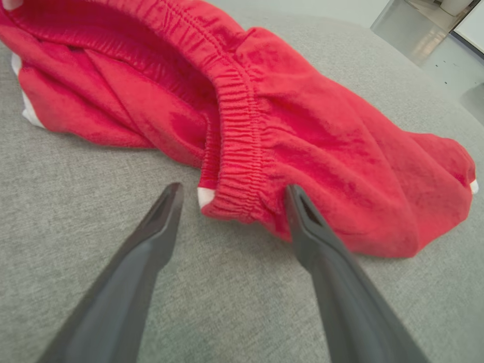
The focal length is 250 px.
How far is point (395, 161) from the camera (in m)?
0.16
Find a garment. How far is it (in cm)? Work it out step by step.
Position in the image: (146, 74)
Edge pixels: (191, 165), (264, 29)
Size in pixels = sqrt((264 - 191)^2 + (165 - 29)^2) = 154 px
Real size: about 7.7 cm
Depth = focal length * real size / size in pixels = 250 * 7.7 / 154 = 12.5 cm
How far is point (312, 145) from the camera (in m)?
0.12
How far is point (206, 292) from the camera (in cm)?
11.5
